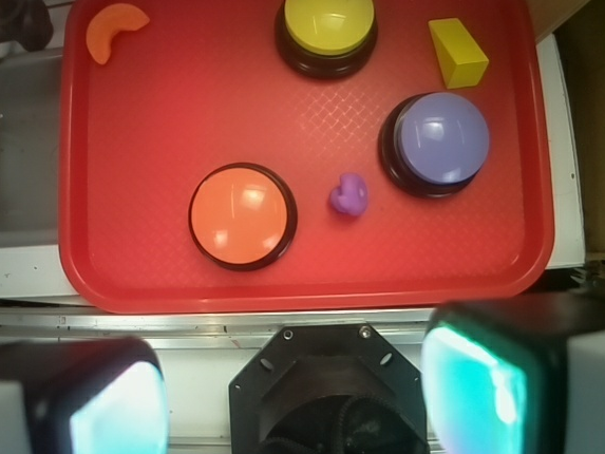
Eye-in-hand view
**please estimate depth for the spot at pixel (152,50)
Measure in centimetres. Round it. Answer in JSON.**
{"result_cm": 30}

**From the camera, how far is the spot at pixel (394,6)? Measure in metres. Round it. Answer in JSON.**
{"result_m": 0.30}

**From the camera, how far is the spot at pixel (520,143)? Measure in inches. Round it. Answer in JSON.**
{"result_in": 12}

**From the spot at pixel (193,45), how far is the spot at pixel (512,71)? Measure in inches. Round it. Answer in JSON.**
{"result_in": 11}

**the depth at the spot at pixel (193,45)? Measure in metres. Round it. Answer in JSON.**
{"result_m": 0.30}

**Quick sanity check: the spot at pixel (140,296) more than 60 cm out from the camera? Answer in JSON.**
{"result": false}

